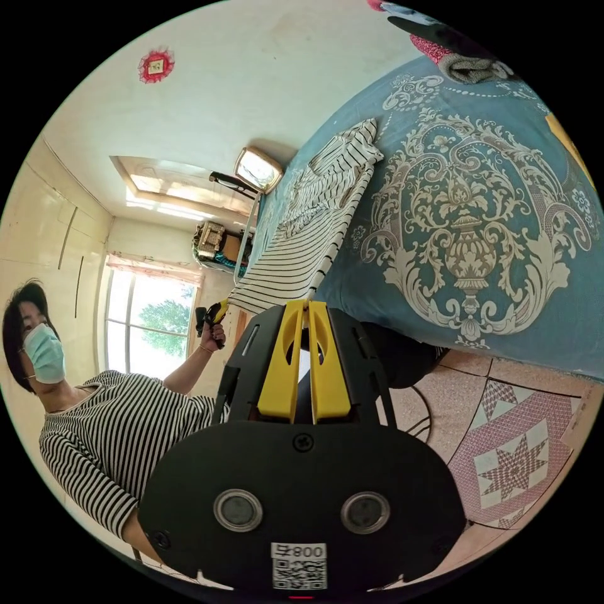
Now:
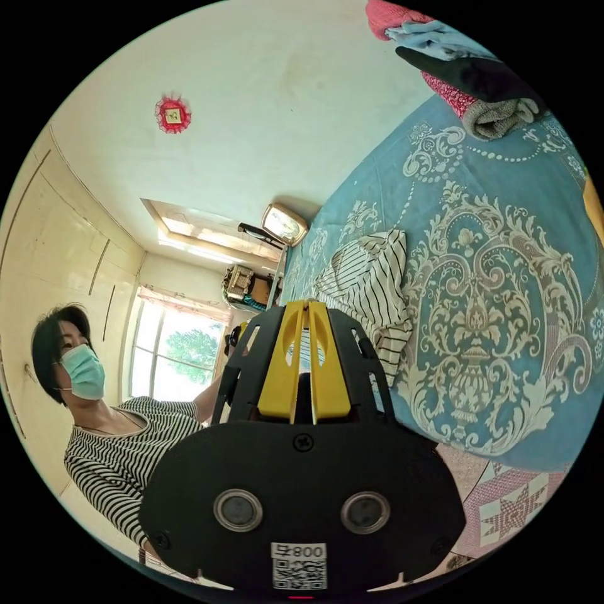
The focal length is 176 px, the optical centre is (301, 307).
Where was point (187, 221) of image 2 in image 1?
[156, 175]
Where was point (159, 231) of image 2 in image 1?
[127, 192]
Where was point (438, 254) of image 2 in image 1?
[415, 156]
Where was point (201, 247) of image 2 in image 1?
[171, 204]
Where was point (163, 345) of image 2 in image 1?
[135, 316]
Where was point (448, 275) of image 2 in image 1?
[426, 168]
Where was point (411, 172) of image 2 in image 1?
[390, 106]
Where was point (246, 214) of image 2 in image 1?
[219, 162]
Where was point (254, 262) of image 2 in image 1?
[225, 217]
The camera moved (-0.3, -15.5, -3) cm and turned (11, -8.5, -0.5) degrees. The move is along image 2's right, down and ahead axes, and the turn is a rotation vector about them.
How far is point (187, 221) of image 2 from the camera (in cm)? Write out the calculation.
Same point in image 1: (156, 175)
Lens distortion: too large to triangulate
Estimated depth: about 181.4 cm
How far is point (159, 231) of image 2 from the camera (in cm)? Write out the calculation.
Same point in image 1: (127, 192)
Lens distortion: too large to triangulate
Estimated depth: about 200.0 cm
